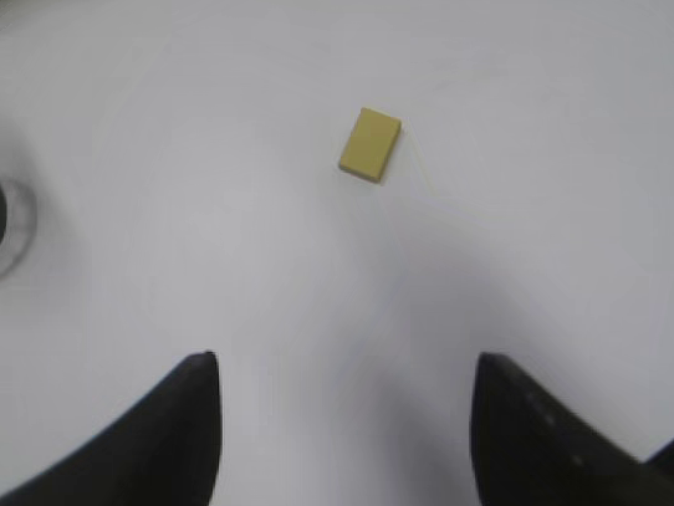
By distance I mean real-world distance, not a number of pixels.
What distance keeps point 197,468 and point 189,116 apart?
236 mm

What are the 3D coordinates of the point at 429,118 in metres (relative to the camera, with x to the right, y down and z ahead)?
(0.046, -0.067, 0.303)

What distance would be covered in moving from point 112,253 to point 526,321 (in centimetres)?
20.0

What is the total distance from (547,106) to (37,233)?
0.26 meters

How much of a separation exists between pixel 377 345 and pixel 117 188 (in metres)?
0.15

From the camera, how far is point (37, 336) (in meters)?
0.29

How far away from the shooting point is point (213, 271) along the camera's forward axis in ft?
0.97

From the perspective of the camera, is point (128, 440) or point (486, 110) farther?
point (486, 110)

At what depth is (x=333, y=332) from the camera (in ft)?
0.94

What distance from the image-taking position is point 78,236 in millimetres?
301

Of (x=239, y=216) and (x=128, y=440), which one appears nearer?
(x=128, y=440)

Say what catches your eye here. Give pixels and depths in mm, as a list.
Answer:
- eraser [369,146]: 291 mm

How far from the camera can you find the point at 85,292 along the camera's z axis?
296mm

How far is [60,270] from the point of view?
29.9 cm

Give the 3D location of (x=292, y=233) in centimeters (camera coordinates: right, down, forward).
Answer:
(-2.1, -1.0, 29.6)

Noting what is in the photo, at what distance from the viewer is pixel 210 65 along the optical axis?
1.028ft

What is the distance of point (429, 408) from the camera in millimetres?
280

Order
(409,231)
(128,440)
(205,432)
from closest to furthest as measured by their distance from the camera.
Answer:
(128,440), (205,432), (409,231)
